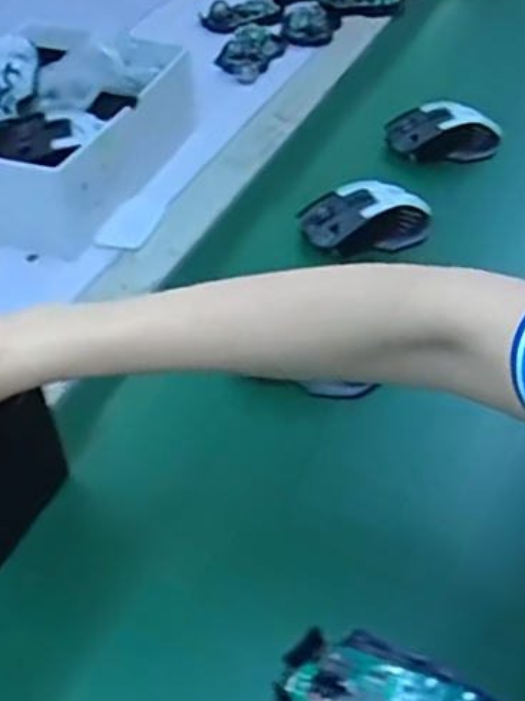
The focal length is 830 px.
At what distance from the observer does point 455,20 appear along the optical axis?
1364 mm

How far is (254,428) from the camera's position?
1.541 ft

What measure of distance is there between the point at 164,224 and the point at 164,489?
28.7 cm

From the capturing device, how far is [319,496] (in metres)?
0.48

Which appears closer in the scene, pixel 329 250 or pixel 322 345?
pixel 322 345

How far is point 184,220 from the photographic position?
72.1 cm

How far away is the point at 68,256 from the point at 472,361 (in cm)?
43.5

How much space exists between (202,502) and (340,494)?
8.1 cm

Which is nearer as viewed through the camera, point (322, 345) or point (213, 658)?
point (322, 345)

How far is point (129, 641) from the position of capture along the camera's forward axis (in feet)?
1.65

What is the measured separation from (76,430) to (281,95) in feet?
1.68

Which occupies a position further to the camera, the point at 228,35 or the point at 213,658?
the point at 228,35

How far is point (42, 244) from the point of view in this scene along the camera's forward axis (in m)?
0.71

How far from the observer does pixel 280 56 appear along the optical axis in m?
0.97

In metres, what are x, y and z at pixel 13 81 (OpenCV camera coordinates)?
(-0.235, -0.254, 0.779)

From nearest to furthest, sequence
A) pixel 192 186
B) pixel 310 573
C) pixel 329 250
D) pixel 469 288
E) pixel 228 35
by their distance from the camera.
pixel 469 288, pixel 310 573, pixel 329 250, pixel 192 186, pixel 228 35

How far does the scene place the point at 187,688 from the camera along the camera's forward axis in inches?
19.51

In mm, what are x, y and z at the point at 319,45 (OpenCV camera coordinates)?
(69, -372, 994)

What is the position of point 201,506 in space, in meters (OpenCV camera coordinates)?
(-0.035, 0.090, 0.493)

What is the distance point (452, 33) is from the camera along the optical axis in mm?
1387

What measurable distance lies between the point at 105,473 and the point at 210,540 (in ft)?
0.24

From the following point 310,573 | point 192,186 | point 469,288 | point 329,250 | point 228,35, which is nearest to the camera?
point 469,288

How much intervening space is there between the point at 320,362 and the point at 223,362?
0.05 metres
